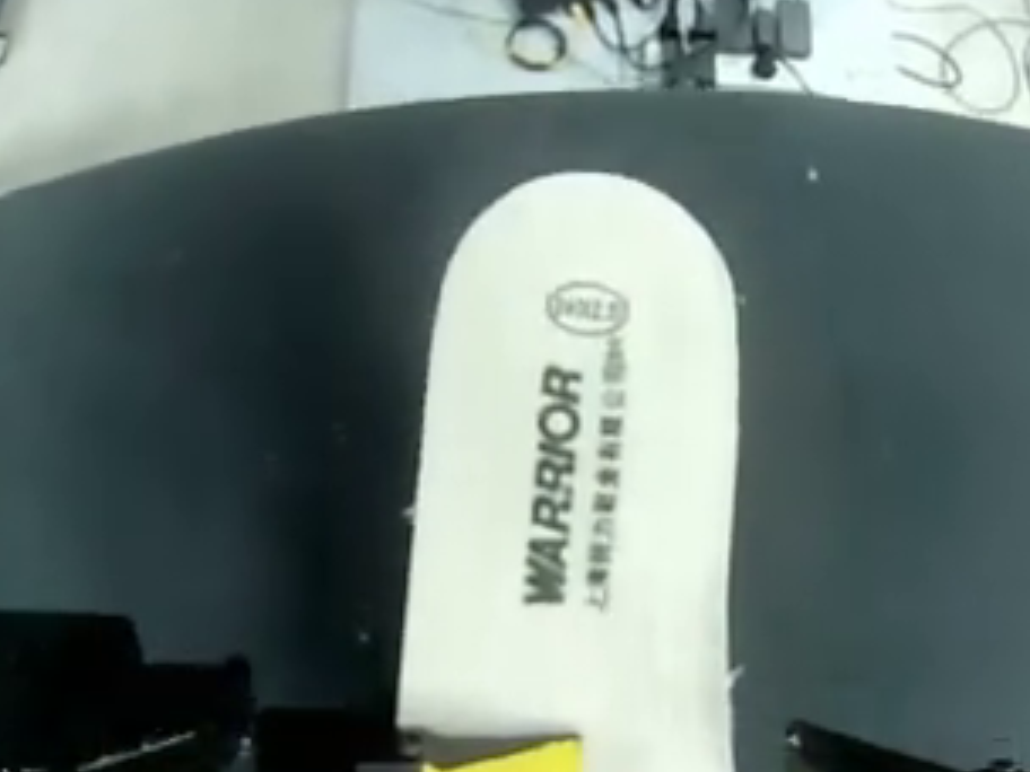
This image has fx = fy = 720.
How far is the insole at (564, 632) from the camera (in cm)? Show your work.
Physical size ≈ 7.0 cm
Edges: (403, 631), (725, 634)
Size in pixels = √((725 - 403)² + (634 - 631)²) = 322 px
Depth = focal length × physical size / size in pixels = 720 × 7.0 / 322 = 15.7 cm
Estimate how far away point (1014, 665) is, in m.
0.279
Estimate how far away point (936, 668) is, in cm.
28.7
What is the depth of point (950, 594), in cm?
28.1
